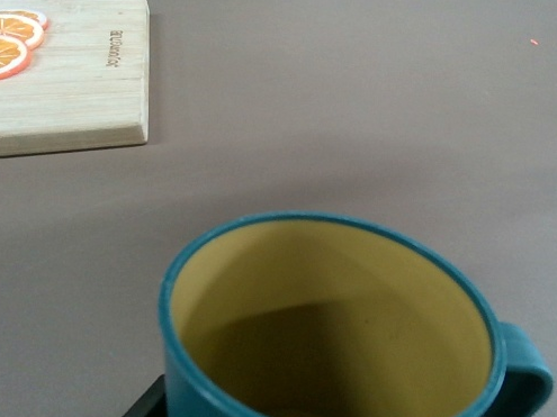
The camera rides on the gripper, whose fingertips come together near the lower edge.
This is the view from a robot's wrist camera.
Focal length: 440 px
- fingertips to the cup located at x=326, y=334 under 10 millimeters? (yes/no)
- no
